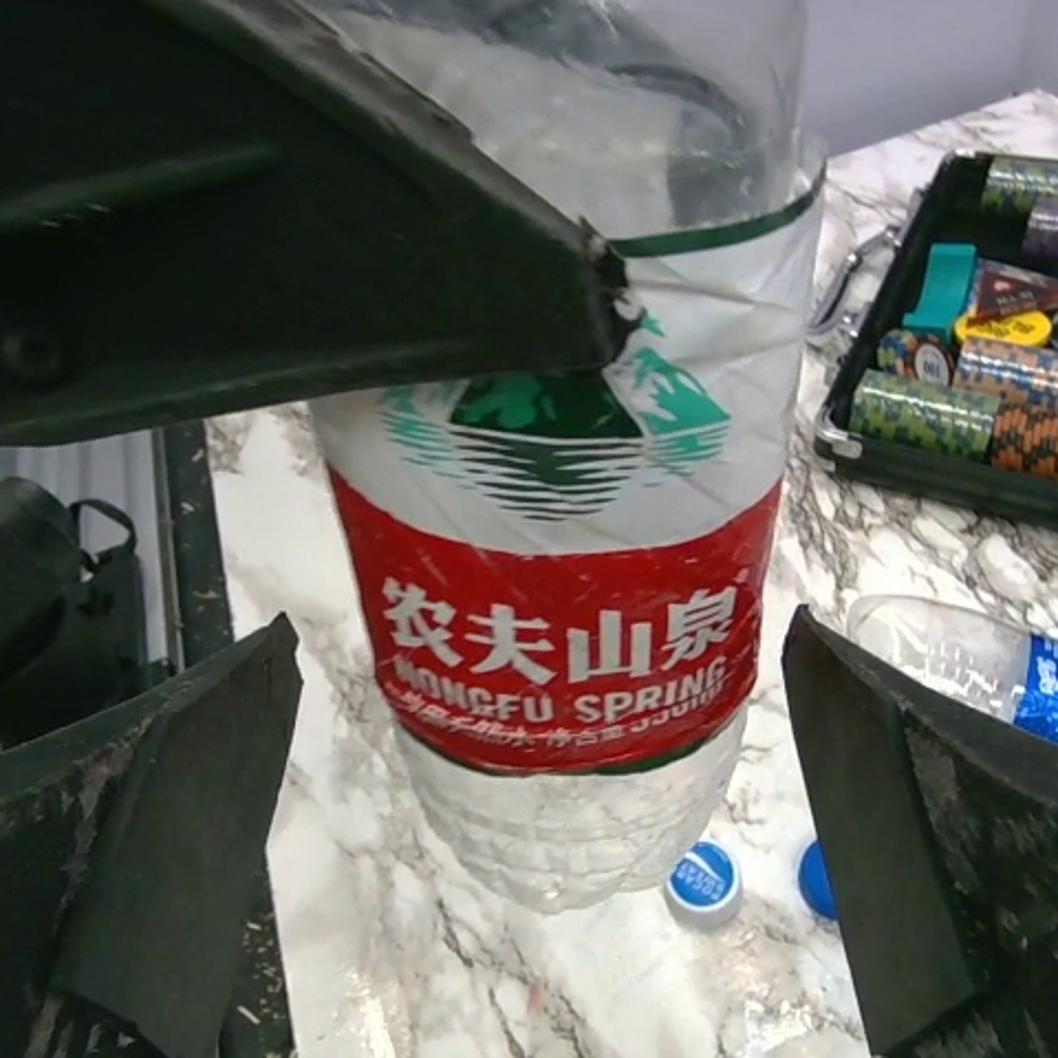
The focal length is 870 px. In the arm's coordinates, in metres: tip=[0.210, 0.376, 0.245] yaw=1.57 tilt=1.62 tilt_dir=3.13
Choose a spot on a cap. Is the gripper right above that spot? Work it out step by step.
Cap: at (704, 893)
Where the gripper would land: (539, 648)
Gap right in the image ≈ 0.030 m
Gap up in the image ≈ 0.033 m (measured parallel to the ground, though from here the point appears below the landing spot)
Image right, in the arm's axes = (cos(yaw), sin(yaw)) = (cos(1.57), sin(1.57)) = (0.001, 1.000)
Image up, in the arm's axes = (-sin(yaw), cos(yaw)) = (-1.000, 0.001)
Move = gap right * image right + gap up * image up = 0.030 * (0.001, 1.000) + 0.033 * (-1.000, 0.001) = (-0.033, 0.030) m
Goal = tip + move = (0.210, 0.376) + (-0.033, 0.030) = (0.177, 0.406) m
Distance to move = sqrt((-0.033)^2 + 0.030^2) = 0.045 m
Lined up (within 0.02 m)? 0.045 >= 0.02, so no
